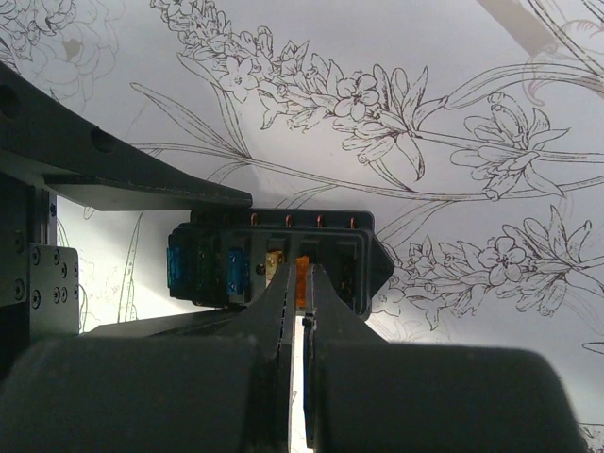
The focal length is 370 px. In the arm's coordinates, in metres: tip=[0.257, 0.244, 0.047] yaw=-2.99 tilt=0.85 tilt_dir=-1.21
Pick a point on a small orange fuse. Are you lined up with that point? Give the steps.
Small orange fuse: pixel (303, 261)
Spot straight below the gripper: (312, 260)
Error right in the image ≈ 0.006 m (measured in the arm's xy plane; from this camera angle, the point appears left of the landing spot)
Error up in the image ≈ 0.006 m
Image right, in the arm's axes = (cos(yaw), sin(yaw)) = (cos(-2.99), sin(-2.99)) = (-0.989, -0.151)
Image up, in the arm's axes = (-sin(yaw), cos(yaw)) = (0.151, -0.989)
Move = error right × image right + error up × image up = 0.006 × (-0.989, -0.151) + 0.006 × (0.151, -0.989) = (-0.005, -0.007) m
Goal = tip + move = (0.257, 0.244) + (-0.005, -0.007) = (0.252, 0.237) m
Distance to move = √((-0.005)² + (-0.007)²) = 0.009 m
Lined up (within 0.02 m)? 0.009 < 0.02, so yes
